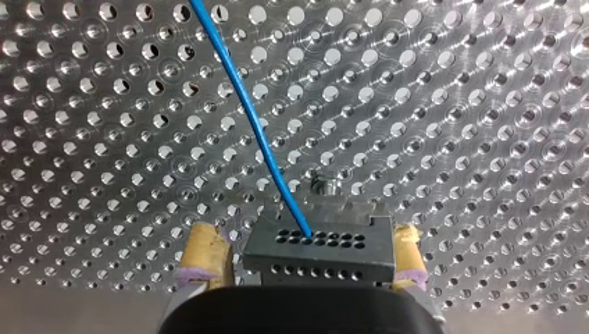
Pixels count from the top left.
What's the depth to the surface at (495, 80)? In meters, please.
0.235
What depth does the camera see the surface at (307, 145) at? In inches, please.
10.2
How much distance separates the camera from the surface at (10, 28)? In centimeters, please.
23.4
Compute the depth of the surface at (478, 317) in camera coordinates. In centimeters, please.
31.6
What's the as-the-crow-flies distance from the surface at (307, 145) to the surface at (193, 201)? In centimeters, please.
8.8
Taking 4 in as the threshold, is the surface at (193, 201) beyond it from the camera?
Yep
